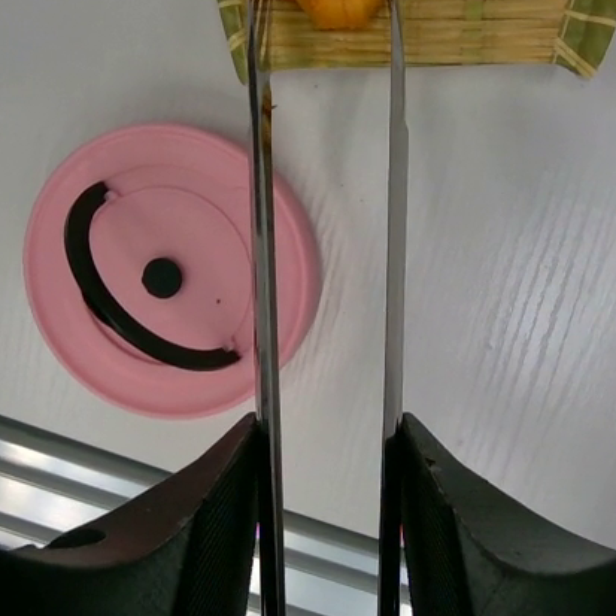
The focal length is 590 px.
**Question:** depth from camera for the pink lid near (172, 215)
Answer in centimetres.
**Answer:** 23.6 centimetres.

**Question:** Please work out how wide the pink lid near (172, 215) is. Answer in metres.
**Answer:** 0.097 metres.

